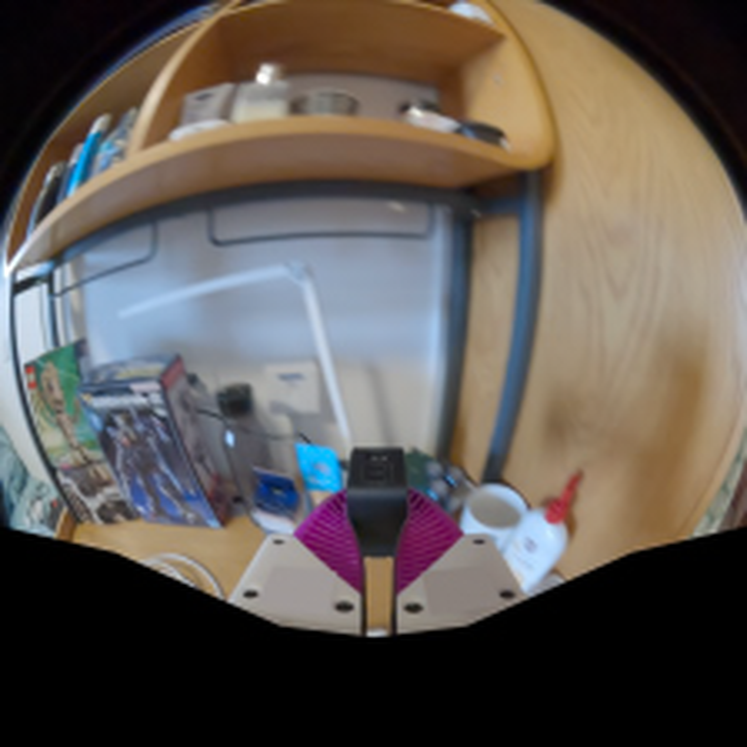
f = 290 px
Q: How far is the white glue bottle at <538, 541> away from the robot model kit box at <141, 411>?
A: 21.2 in
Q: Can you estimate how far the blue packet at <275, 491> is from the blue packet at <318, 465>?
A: 3.1 in
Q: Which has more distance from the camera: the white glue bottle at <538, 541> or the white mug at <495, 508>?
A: the white mug
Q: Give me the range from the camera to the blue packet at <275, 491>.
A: 14.8 in
